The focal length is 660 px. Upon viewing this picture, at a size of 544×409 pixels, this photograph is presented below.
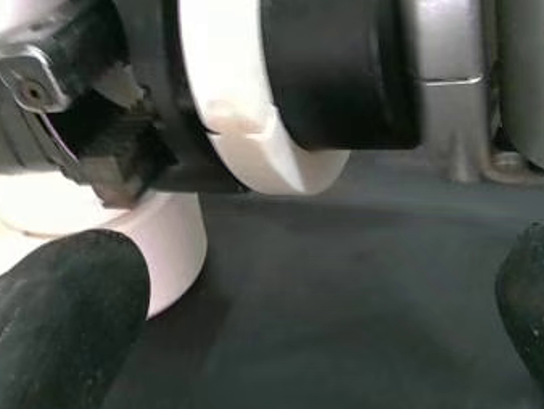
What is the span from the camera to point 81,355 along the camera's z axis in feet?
0.240

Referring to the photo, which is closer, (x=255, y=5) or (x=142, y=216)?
(x=255, y=5)

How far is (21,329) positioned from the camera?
2.62 inches

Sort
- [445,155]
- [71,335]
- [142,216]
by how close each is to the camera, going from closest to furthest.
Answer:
[71,335] → [445,155] → [142,216]

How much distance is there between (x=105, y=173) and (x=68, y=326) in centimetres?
3.8

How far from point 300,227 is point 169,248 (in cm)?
4.8

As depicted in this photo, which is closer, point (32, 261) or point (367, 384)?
point (32, 261)

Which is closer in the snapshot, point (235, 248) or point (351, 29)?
point (351, 29)

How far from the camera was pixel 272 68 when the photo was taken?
0.089 meters

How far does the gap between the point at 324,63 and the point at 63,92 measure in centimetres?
3.8

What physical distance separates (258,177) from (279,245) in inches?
3.86

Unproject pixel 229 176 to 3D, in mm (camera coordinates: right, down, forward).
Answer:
(-7, -5, 108)

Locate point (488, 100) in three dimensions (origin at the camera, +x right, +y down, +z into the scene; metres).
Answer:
(0.029, -0.014, 0.087)

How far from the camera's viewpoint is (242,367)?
0.169 m

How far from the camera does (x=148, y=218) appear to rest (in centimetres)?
15.7

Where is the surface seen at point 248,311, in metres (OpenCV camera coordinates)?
(-0.007, 0.030, 0.182)

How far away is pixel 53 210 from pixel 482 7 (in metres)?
0.109

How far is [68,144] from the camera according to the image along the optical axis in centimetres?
10.3

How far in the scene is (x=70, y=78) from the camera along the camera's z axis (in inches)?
3.72

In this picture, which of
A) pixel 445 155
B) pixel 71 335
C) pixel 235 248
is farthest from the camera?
pixel 235 248

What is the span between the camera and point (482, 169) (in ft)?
0.302

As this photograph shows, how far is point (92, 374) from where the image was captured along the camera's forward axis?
0.076 meters
